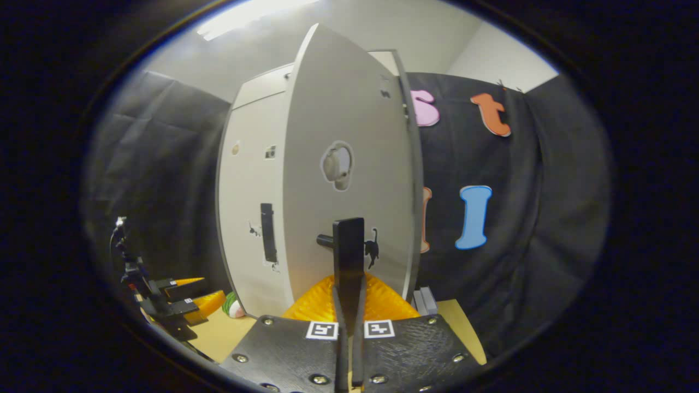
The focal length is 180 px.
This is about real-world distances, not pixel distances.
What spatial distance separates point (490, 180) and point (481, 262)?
438mm

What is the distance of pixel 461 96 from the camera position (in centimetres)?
54.7

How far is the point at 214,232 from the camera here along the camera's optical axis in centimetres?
79.7

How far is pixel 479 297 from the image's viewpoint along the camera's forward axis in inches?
24.93

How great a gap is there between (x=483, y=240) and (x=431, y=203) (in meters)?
0.341

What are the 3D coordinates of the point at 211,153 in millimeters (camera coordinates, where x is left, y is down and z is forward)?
(882, -339, 797)

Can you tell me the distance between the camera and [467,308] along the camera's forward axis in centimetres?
66.2

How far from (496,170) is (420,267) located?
1.960 feet

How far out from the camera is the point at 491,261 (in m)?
0.592

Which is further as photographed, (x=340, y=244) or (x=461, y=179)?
(x=461, y=179)

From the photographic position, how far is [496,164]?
0.535 m

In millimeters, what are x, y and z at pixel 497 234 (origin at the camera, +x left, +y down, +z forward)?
(-671, 173, 567)

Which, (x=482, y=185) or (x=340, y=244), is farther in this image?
(x=482, y=185)

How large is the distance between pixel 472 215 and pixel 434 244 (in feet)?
0.705

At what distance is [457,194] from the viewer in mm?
600

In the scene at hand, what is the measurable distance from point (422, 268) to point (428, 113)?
76.9 centimetres

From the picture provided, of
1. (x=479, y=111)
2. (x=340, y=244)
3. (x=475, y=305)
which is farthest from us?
(x=475, y=305)

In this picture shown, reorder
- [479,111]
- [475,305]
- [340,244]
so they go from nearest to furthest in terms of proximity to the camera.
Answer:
[340,244], [479,111], [475,305]

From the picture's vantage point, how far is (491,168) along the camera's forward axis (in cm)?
54.4

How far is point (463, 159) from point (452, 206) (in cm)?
22.3

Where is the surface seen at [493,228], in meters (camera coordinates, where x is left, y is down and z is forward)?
(-0.640, 0.142, 0.571)

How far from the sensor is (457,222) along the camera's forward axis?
61.5 cm

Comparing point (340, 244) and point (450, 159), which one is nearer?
point (340, 244)
